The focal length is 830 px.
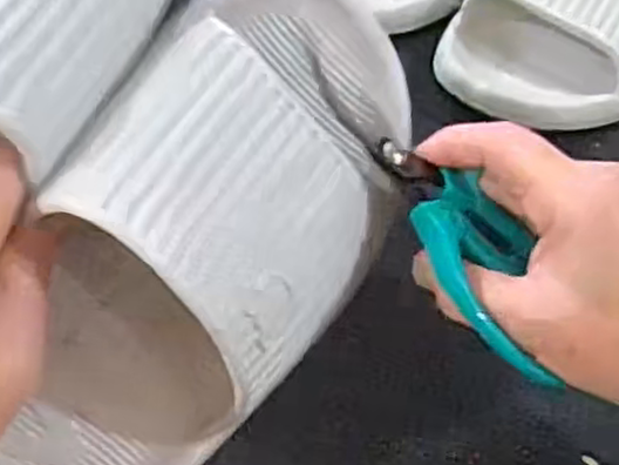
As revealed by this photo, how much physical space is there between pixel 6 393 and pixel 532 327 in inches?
6.72

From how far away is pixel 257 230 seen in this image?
10.68 inches

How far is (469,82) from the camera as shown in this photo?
0.432m

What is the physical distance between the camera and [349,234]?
30.4 cm

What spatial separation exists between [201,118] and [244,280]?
5.3cm

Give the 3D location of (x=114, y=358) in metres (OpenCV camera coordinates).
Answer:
(-0.074, 0.048, 0.311)

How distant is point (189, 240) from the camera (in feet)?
0.824

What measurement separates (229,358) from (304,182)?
6.7 centimetres

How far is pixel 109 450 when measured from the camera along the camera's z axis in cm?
29.4

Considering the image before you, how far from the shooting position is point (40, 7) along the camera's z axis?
9.93 inches

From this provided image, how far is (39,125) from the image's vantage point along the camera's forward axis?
245 millimetres

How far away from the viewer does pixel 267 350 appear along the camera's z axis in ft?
0.909

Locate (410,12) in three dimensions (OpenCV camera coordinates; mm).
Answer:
(57, -120, 477)

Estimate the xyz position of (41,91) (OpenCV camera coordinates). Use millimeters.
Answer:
(-77, -40, 245)

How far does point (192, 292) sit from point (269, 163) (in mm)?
55

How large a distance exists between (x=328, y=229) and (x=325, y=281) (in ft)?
0.061

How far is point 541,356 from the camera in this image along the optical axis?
28.2 cm

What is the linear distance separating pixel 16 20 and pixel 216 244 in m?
0.086
